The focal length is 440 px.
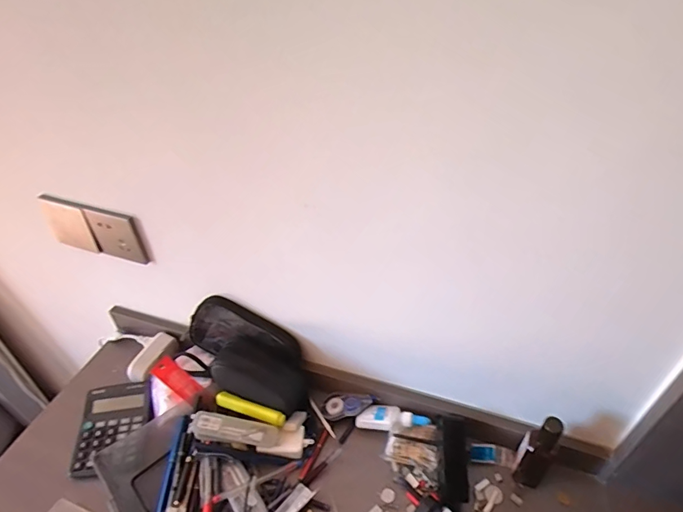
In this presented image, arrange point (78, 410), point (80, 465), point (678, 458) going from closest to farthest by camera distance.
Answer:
point (678, 458) → point (80, 465) → point (78, 410)

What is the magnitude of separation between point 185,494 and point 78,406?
10.18 inches

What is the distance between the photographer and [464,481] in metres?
0.583

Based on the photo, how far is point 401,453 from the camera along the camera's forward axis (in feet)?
2.064

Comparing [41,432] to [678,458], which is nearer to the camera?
[678,458]

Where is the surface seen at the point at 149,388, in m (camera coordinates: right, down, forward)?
(-0.310, 0.214, 0.705)

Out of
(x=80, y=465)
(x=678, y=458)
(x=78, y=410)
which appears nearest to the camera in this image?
(x=678, y=458)

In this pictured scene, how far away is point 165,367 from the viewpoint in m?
0.669

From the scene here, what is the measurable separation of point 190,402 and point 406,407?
12.75 inches

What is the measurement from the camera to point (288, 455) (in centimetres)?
62.5

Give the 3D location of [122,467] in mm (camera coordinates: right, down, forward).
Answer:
(-315, 303, 628)

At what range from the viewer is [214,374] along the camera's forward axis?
64.7 cm

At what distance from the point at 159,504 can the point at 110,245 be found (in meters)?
0.378

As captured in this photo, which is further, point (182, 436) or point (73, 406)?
point (73, 406)

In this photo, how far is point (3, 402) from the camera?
1139 millimetres

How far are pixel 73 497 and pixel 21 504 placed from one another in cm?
6.8

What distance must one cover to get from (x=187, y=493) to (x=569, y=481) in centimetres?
52.2

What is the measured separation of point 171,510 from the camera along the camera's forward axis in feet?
1.887

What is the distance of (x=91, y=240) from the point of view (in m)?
0.691

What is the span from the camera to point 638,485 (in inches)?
22.46

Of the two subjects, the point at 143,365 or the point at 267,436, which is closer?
the point at 267,436

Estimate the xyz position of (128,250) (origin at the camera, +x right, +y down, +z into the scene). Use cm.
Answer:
(-32.9, -0.8, 67.6)

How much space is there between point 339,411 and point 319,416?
3.3cm
